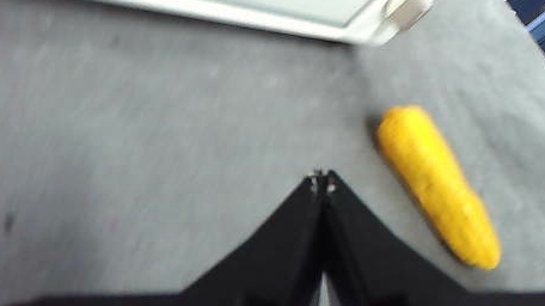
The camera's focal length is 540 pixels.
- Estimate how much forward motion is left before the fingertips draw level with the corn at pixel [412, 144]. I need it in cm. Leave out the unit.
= 26.0
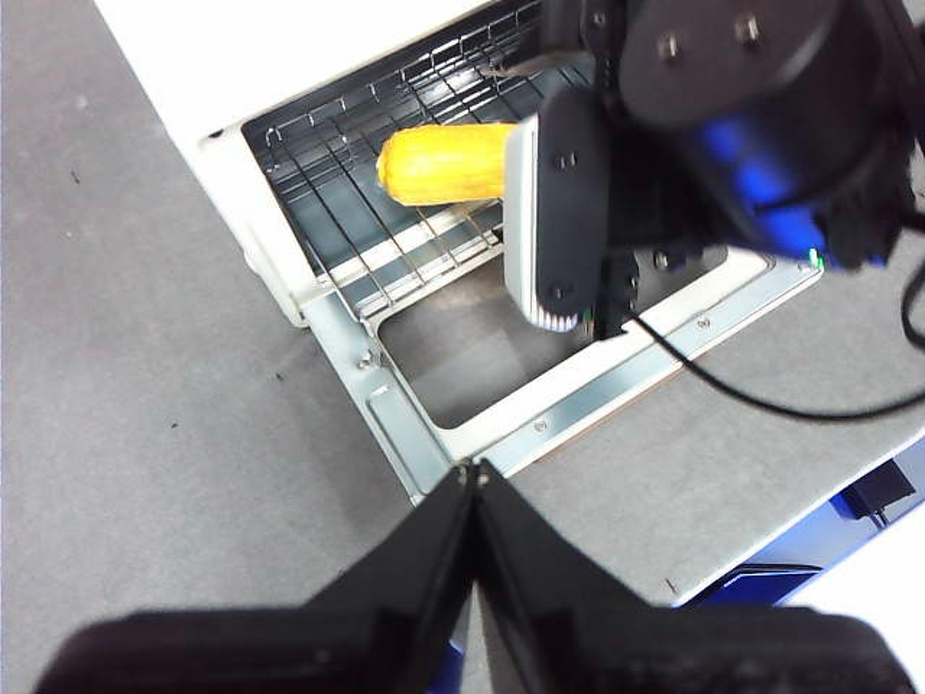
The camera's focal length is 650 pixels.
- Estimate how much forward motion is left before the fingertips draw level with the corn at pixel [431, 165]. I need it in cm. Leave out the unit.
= 27.2
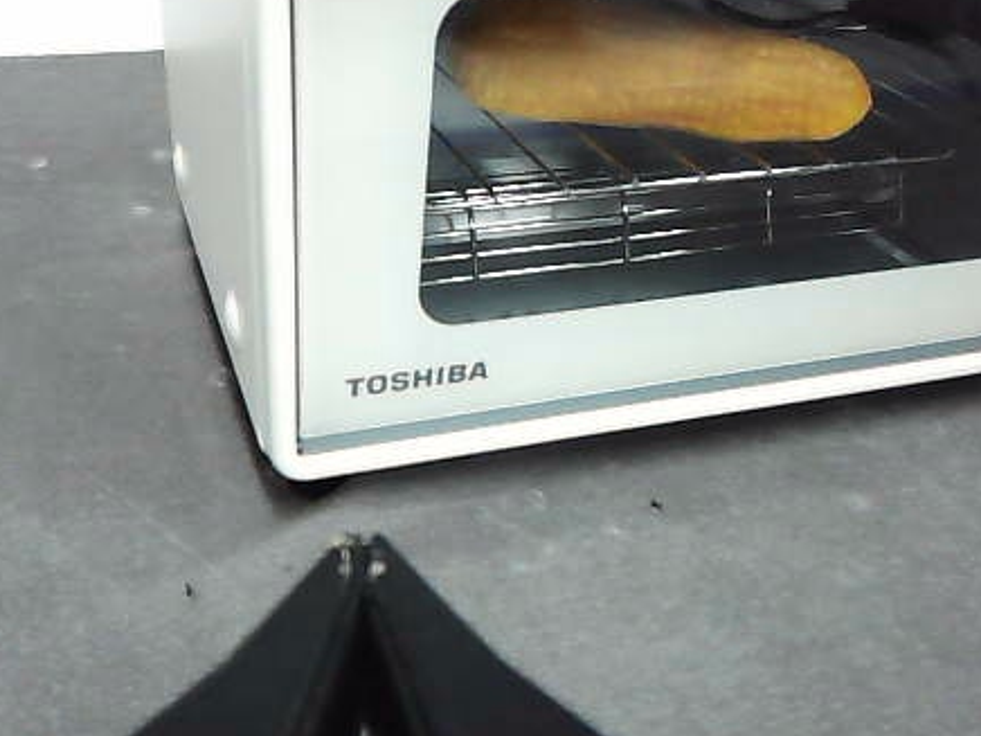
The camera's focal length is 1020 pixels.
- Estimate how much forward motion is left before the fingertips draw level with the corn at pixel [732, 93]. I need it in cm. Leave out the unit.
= 17.2
